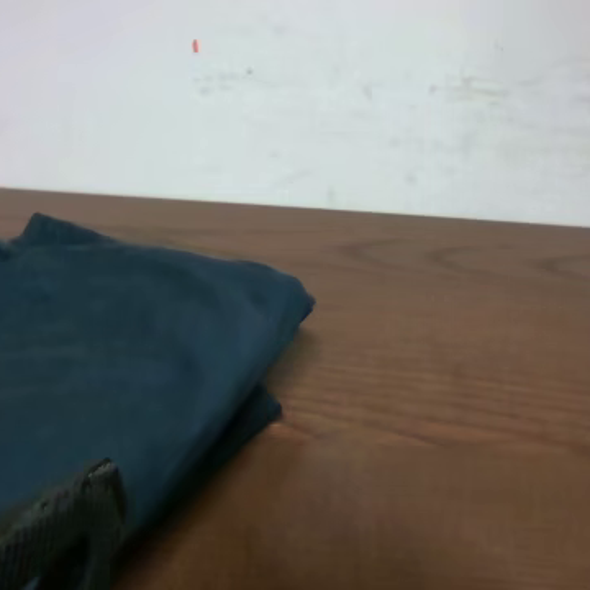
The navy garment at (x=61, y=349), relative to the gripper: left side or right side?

left

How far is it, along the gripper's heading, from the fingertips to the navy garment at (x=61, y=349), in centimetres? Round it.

15cm

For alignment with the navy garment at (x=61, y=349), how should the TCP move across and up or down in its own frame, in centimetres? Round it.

16cm to the left, then 7cm down

